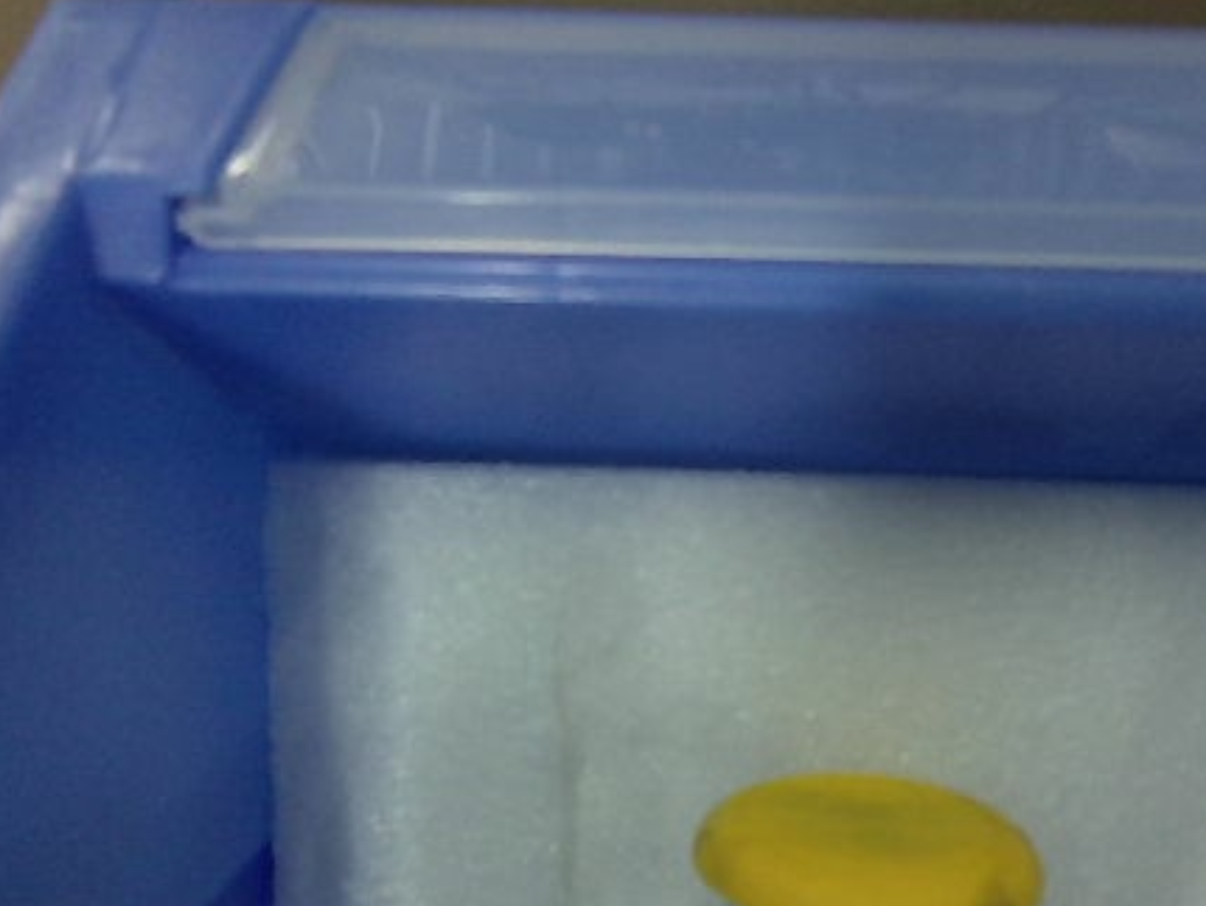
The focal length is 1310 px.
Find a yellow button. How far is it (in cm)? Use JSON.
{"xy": [870, 859], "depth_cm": 14.9}
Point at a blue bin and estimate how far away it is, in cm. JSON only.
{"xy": [236, 237], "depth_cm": 12.1}
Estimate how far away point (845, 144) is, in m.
0.128
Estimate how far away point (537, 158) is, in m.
0.126
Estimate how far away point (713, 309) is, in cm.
12.5
